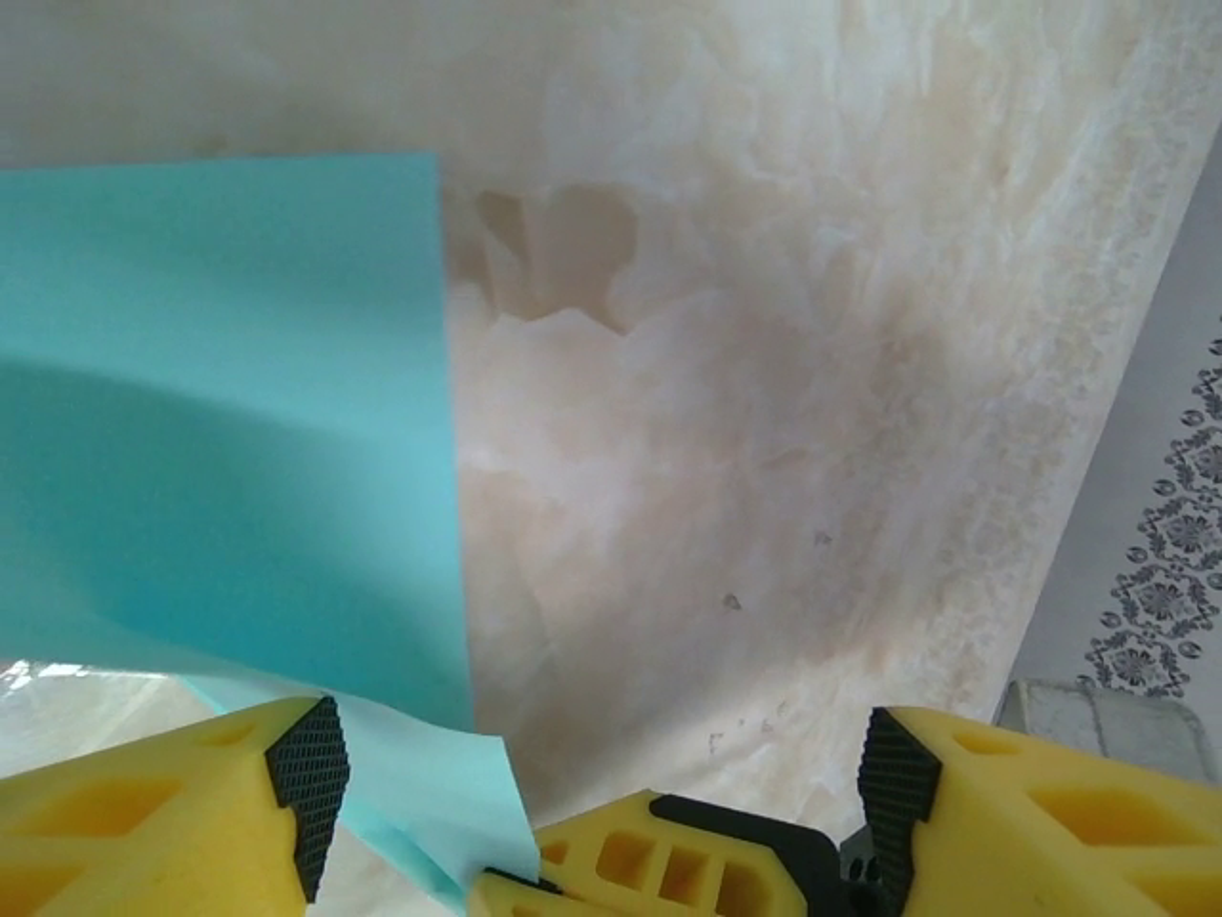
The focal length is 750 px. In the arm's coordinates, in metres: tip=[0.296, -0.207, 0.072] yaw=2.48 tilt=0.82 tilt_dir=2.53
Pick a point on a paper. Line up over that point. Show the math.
Paper: at (231, 505)
Going straight down, the gripper lands at: (362, 572)
Offset right in the image ≈ -0.019 m
Offset up in the image ≈ 0.019 m
Image right, in the arm's axes = (cos(yaw), sin(yaw)) = (cos(2.48), sin(2.48)) = (-0.789, 0.614)
Image up, in the arm's axes = (-sin(yaw), cos(yaw)) = (-0.614, -0.789)
Move = offset right × image right + offset up × image up = -0.019 × (-0.789, 0.614) + 0.019 × (-0.614, -0.789) = (0.003, -0.027) m
Goal = tip + move = (0.296, -0.207) + (0.003, -0.027) = (0.299, -0.234) m
Distance to move = √(0.003² + (-0.027)²) = 0.027 m
Lined up already (within 0.02 m)? 0.027 ≥ 0.02, so no
